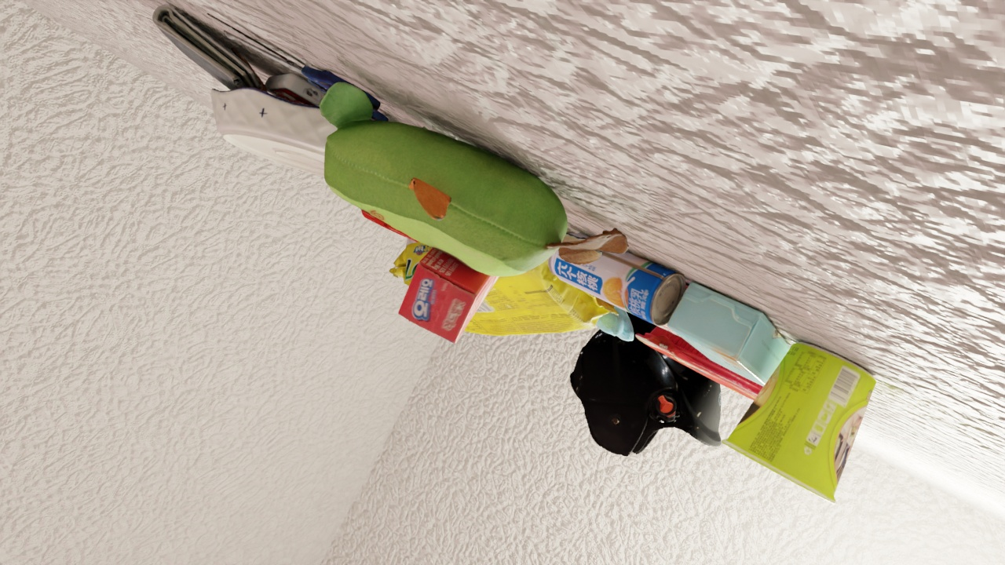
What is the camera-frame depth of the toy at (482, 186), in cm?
55.6
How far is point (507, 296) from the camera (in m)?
0.826
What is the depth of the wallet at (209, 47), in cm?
74.0
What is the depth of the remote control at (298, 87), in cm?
75.5
